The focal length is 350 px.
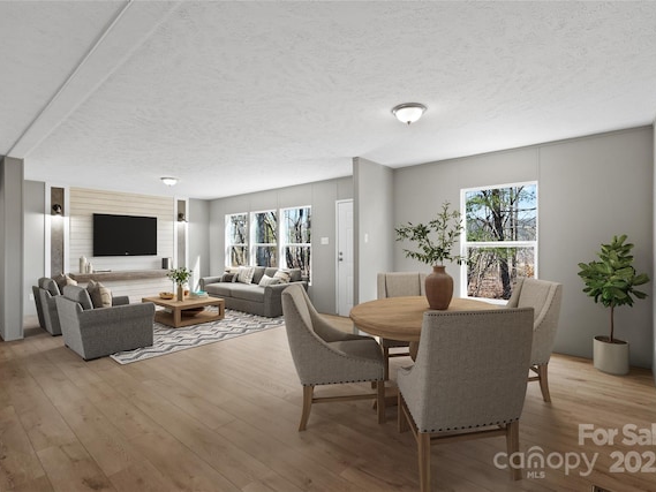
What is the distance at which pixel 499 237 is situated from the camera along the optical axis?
4465 mm

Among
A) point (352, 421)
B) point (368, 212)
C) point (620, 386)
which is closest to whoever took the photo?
point (352, 421)

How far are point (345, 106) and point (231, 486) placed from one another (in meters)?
2.76

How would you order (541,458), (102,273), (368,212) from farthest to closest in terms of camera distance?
(102,273)
(368,212)
(541,458)

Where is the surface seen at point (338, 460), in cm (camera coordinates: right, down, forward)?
(6, 123, 199)

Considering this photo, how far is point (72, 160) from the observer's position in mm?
4694

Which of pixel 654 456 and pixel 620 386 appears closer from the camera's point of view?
pixel 654 456

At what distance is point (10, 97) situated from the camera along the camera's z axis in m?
2.71

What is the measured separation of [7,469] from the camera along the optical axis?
75.8 inches

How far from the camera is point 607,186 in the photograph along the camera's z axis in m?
3.62

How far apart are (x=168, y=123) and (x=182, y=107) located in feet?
1.56

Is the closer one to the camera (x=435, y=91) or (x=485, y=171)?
(x=435, y=91)

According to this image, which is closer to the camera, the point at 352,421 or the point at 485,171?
the point at 352,421

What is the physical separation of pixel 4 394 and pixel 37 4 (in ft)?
9.67

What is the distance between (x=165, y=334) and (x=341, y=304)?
9.21ft

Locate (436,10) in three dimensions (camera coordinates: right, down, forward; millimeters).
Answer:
(547, -1185, 1745)

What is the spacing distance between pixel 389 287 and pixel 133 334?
2.97 meters

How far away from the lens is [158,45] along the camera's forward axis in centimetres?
203

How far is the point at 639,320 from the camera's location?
343cm

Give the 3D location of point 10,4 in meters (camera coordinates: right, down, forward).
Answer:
(-1.54, -1.18, 1.69)

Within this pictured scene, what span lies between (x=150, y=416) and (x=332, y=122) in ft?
9.45

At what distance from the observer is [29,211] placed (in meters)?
6.08

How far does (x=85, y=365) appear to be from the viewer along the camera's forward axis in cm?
352
